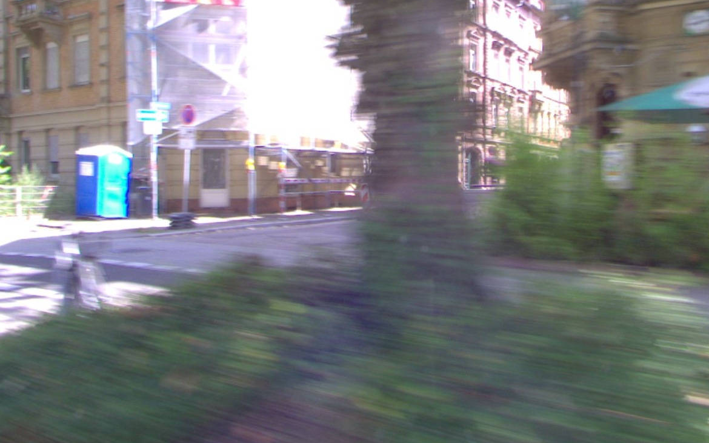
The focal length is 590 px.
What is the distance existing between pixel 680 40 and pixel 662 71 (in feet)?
2.35

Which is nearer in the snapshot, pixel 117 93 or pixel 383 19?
pixel 383 19

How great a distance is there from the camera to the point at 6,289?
811cm

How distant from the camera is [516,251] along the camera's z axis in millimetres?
8923

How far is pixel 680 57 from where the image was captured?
12544mm

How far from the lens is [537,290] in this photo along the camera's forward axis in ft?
24.5

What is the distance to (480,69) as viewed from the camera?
10.9 feet

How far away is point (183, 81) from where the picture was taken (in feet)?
68.9

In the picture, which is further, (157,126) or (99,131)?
(99,131)

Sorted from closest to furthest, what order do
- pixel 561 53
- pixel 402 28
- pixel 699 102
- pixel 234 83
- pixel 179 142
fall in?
1. pixel 402 28
2. pixel 699 102
3. pixel 561 53
4. pixel 179 142
5. pixel 234 83

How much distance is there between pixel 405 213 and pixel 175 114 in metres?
18.2

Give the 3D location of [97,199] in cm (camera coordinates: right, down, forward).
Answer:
(-798, -70, 1898)

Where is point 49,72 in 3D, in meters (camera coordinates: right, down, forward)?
(-13.58, -6.42, 26.93)

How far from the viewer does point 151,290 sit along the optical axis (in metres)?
8.04

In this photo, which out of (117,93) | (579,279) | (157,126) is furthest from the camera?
(117,93)

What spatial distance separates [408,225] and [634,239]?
6.28 meters

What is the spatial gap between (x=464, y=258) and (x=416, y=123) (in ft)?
2.33

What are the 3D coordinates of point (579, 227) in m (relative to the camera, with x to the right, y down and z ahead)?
(3.25, 0.08, 8.45)

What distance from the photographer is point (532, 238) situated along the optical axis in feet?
29.3

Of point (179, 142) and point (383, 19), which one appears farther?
point (179, 142)

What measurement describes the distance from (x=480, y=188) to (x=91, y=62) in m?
25.4

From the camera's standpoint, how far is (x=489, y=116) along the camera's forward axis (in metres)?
3.46

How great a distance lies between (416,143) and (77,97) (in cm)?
2599
